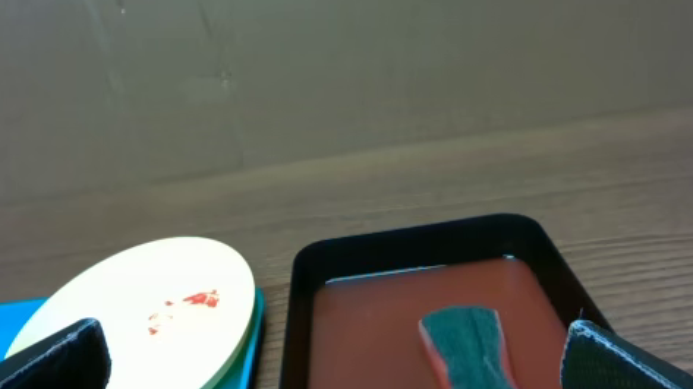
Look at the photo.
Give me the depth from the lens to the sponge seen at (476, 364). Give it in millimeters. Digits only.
274
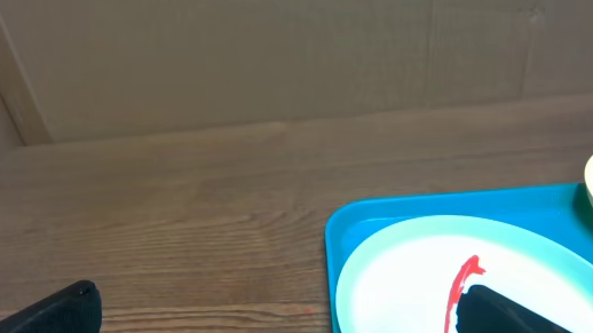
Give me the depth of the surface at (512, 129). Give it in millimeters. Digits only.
507
